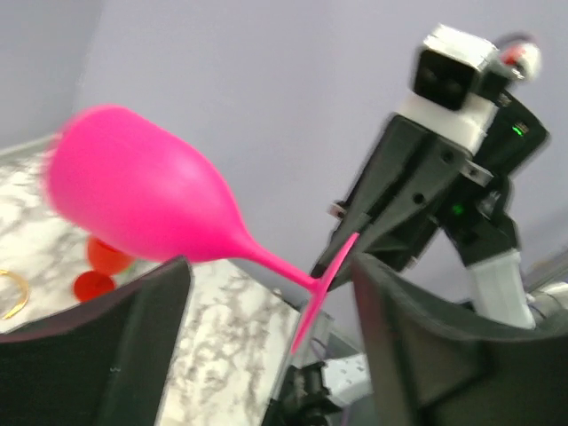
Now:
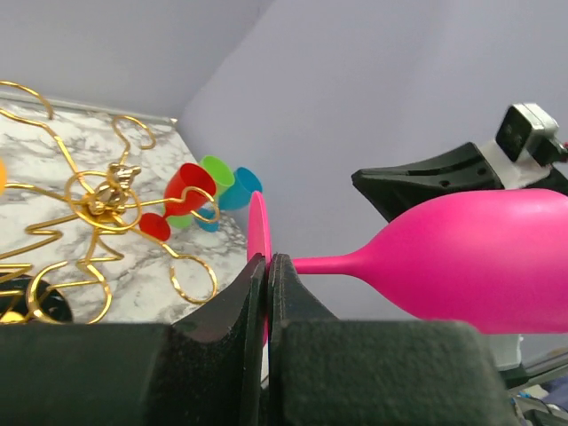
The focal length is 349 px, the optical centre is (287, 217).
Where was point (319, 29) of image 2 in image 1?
out of view
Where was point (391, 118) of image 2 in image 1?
[318, 68]
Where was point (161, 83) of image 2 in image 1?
[25, 101]
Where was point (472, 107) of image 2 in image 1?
[408, 32]
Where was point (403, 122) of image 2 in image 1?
[333, 70]
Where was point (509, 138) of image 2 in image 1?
moved
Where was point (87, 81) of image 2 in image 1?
out of view
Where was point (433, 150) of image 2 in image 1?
[376, 94]
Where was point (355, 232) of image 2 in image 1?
[316, 204]
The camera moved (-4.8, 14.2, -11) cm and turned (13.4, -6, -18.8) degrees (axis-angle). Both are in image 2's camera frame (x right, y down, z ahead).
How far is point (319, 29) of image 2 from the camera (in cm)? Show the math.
In image 1: out of view, so can't triangulate
Estimated depth ≈ 83.2 cm
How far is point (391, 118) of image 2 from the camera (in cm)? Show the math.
In image 1: (318, 68)
Lens distortion: small
Without the rotation = (318, 68) rotated by (-13.4, 6, 18.8) degrees = (383, 176)
Disparity in y = 176 - 118 = 58 px
Pixels from centre = 176 - 217 = -41 px
Depth = (focal length * move down - pixels from centre * move ahead) / disparity = (349 * 14.2 - (-41) * (-11)) / 58 = (4955.8 - 451) / 58 = 4504.8 / 58 = 77.7 cm
